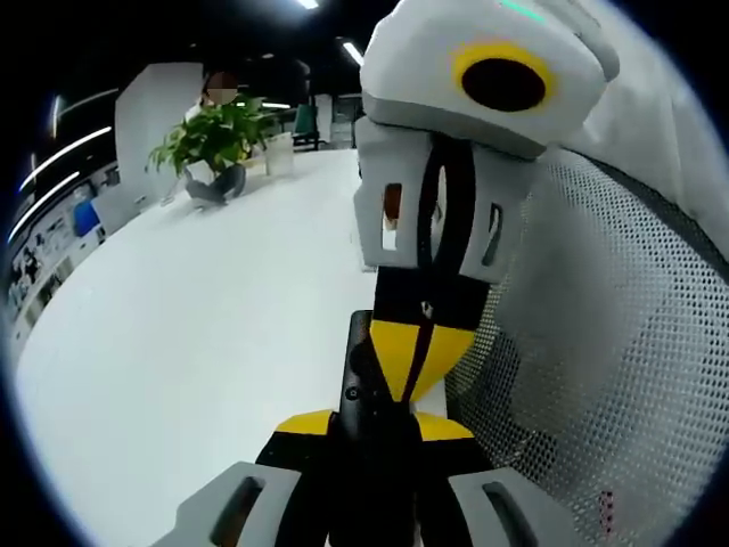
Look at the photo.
Find the depth of the potted plant at <216, 137>. (Unit: metres) Answer in JSON.

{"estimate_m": 0.425}

How far apart, point to point, are the white floor at <194, 342> and the black remote at <362, 382>? (Unit: metres) Answer in JSON.

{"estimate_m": 0.160}

Please report how much more distance separates the camera from the spot at pixel <362, 283> than from the spot at pixel <450, 98>. (Unit: metres) Answer in JSON.

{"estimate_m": 0.172}

am i right that the white floor at <194, 342> is further from camera than the black remote at <362, 382>
Answer in JSON.

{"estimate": true}

How much farther into the scene does the spot at pixel <261, 382> lie than the spot at pixel <409, 136>? (Unit: metres) Answer in JSON.

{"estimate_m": 0.060}

How far apart are the spot at pixel <195, 376> and the potted plant at <216, 137> in real space, point to point? (Unit: metres) Answer in JSON.

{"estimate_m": 0.614}

Depth-wise, which is further back, the spot at pixel <411, 162> or the spot at pixel <195, 376>? Answer in JSON.

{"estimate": "spot at pixel <195, 376>"}

